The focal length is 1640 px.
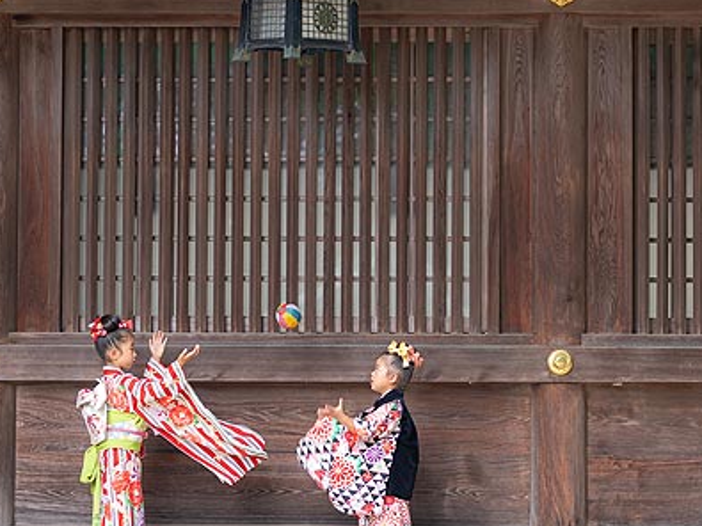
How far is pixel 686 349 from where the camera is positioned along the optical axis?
28.1 ft

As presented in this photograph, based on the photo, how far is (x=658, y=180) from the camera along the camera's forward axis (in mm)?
8675

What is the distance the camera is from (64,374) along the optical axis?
8796 millimetres

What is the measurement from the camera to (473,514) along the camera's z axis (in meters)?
8.76

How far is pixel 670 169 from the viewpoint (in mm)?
8718

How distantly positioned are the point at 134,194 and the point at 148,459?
1431 millimetres

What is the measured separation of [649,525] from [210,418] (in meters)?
2.40

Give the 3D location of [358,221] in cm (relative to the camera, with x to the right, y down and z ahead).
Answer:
(4, -23, 883)

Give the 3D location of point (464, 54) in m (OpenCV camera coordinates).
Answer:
(0.61, -1.13, 8.80)

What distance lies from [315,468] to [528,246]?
1.64 metres

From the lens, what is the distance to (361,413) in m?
8.70

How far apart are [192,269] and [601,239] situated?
2203 mm

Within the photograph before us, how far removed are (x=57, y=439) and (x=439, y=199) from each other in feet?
7.97

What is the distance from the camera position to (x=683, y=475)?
8680mm

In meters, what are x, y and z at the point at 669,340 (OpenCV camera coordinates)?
(1.68, 0.41, 8.61)

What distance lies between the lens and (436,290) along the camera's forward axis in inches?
345

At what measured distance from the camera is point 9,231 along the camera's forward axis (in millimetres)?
8876

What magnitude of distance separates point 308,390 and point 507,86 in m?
1.95
